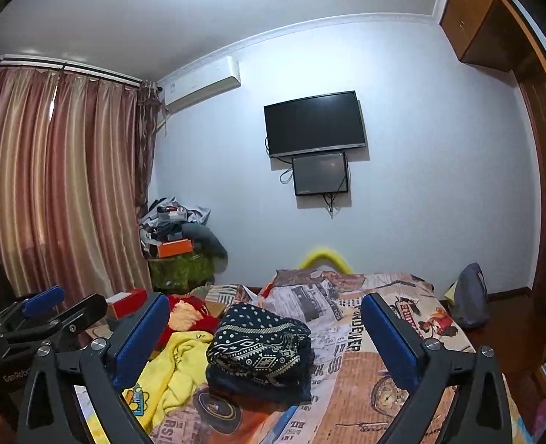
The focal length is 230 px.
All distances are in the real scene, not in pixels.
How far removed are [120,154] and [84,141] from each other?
409mm

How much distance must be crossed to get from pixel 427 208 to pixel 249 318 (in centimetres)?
148.4

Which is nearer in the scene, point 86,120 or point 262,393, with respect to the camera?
point 262,393

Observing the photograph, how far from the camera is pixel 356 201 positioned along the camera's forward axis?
1.564m

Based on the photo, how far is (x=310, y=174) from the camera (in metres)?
1.585

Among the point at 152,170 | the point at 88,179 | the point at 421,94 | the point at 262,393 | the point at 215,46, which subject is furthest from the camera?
the point at 152,170

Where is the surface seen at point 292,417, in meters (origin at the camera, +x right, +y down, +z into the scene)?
(0.042, 0.378, 0.322)

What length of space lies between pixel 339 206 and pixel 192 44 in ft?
6.546

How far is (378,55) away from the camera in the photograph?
4.295 feet

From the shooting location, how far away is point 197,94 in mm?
1838

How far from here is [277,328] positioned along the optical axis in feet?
1.697

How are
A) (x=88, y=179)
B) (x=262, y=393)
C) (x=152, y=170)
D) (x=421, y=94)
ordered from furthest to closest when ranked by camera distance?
(x=152, y=170) → (x=88, y=179) → (x=421, y=94) → (x=262, y=393)

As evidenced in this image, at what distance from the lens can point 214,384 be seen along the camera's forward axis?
40.9 cm

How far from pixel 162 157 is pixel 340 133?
177.9 cm

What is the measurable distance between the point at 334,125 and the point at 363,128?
0.690 feet

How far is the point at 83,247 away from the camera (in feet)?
4.268

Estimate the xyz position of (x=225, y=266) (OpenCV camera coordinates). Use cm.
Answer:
(-43.2, 40.1, 202.9)

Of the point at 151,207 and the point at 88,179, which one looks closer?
the point at 88,179

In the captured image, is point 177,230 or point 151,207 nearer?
point 177,230

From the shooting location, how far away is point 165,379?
42.9cm

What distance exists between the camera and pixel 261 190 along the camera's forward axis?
71.49 inches

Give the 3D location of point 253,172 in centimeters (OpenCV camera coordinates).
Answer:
(-15.8, -40.3, 182.2)

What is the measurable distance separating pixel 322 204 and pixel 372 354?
1280mm
